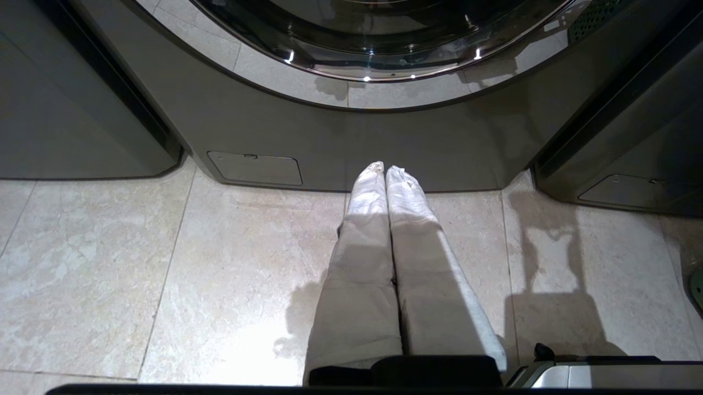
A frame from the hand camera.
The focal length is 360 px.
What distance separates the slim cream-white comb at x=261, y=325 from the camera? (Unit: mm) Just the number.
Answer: no slim cream-white comb visible
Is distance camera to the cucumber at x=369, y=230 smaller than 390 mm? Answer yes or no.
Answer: not in this picture
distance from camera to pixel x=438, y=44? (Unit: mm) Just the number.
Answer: 413
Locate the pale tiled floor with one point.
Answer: x=165, y=275
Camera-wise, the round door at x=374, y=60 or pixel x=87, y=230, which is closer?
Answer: round door at x=374, y=60
